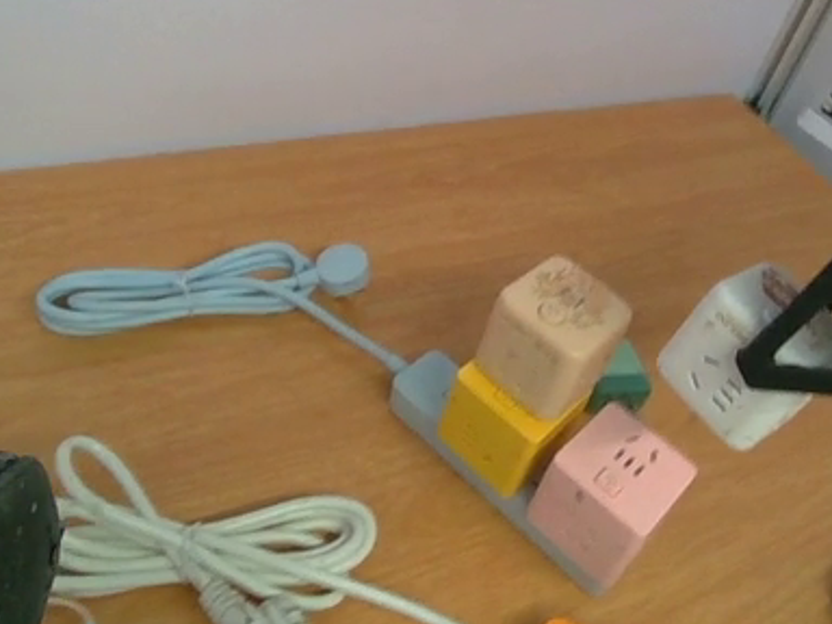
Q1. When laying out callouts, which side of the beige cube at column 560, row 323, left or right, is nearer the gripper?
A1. left

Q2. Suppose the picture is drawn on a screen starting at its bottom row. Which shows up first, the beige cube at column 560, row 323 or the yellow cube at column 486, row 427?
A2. the yellow cube

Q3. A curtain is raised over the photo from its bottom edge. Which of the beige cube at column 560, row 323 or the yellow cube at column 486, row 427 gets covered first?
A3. the yellow cube

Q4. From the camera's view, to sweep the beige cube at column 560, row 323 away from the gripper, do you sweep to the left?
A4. no

